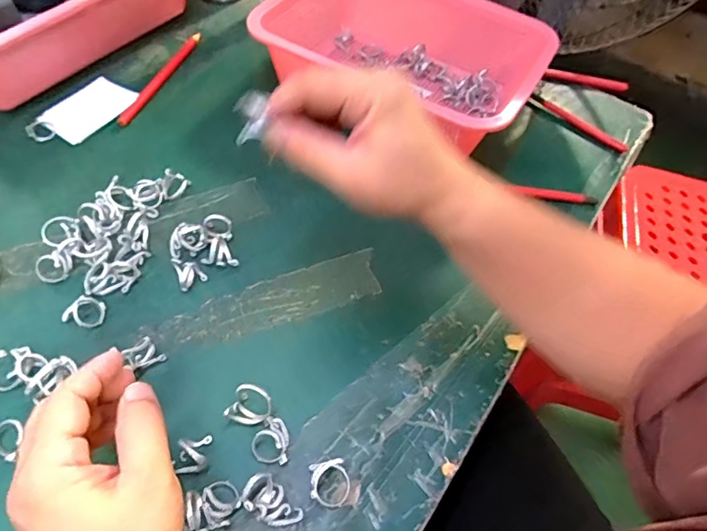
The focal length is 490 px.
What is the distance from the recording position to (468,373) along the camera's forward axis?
14.01 inches

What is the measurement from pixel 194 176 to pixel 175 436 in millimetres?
231

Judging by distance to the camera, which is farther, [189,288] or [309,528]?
[189,288]

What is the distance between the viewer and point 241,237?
16.10 inches

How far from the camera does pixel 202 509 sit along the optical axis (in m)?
0.28

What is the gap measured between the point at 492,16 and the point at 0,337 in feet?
1.72

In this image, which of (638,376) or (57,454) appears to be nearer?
(57,454)

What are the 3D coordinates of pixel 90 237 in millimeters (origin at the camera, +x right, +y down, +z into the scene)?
(-206, -22, 385)

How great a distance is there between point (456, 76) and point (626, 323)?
1.141 ft

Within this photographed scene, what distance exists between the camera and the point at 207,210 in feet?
1.38

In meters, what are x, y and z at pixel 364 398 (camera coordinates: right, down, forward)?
(0.007, 0.092, 0.339)

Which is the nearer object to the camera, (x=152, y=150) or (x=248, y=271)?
(x=248, y=271)

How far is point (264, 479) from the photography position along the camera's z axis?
0.29 m

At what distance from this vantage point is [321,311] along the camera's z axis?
1.229ft

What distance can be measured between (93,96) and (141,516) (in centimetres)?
42.1

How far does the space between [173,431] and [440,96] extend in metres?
0.41

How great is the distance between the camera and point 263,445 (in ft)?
1.03

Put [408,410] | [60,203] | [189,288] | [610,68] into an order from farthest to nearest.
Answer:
1. [610,68]
2. [60,203]
3. [189,288]
4. [408,410]

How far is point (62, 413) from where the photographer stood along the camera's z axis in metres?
0.23

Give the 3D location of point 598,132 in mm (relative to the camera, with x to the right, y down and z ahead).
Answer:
(254, -138, 508)

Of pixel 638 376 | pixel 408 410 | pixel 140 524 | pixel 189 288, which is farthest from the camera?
pixel 189 288

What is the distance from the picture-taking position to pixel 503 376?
0.36m

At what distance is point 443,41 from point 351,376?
39.8 centimetres
